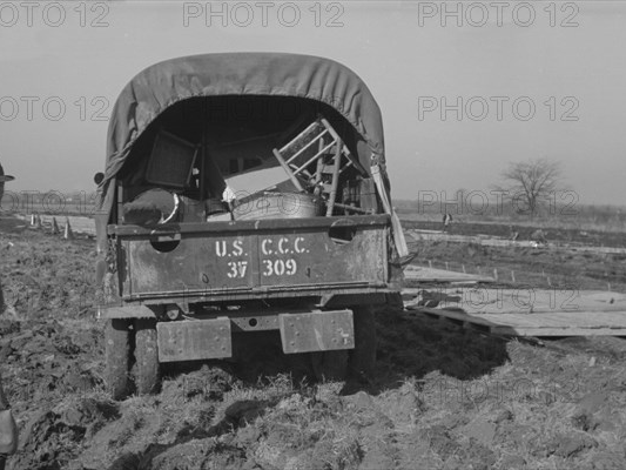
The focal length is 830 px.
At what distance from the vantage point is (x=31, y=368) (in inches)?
325

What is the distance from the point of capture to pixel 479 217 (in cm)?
7522

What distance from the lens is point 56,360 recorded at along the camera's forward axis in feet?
28.2

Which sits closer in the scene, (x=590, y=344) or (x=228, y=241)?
(x=228, y=241)

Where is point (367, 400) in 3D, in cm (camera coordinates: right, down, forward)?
(45, 137, 687)

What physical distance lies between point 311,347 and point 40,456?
232cm

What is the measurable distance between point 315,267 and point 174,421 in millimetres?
1778

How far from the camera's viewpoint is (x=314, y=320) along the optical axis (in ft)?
22.5

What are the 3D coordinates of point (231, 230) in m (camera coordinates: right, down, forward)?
(-0.68, -0.03, 6.94)

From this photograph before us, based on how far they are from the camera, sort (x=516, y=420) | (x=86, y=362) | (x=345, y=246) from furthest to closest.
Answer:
(x=86, y=362), (x=345, y=246), (x=516, y=420)

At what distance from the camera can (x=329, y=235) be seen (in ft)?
23.6

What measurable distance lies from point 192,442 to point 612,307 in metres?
8.68

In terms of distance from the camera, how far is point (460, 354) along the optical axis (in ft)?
29.7

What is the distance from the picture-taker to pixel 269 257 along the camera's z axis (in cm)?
704

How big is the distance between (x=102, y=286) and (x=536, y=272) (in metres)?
17.2

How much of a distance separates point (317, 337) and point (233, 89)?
2.28 metres

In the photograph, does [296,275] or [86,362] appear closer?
[296,275]

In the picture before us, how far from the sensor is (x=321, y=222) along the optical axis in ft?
23.2

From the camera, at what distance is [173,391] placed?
23.3 ft

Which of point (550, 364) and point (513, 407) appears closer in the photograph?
point (513, 407)

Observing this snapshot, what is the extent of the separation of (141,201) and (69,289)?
844 cm

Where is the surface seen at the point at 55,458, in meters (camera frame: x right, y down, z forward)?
(-1.73, 1.50, 5.52)

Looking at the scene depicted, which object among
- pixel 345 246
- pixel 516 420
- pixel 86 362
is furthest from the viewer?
pixel 86 362
